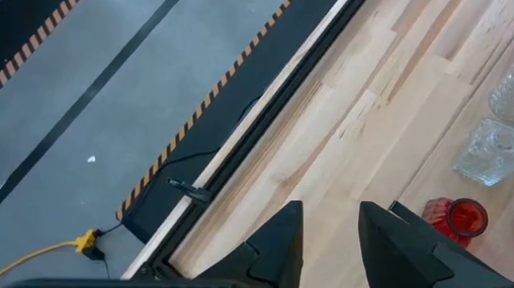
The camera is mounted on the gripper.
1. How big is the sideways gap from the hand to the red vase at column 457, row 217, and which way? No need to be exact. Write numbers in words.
right fifteen centimetres
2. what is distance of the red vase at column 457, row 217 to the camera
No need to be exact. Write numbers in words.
thirty-four centimetres
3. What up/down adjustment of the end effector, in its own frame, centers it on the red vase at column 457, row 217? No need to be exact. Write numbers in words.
down twelve centimetres
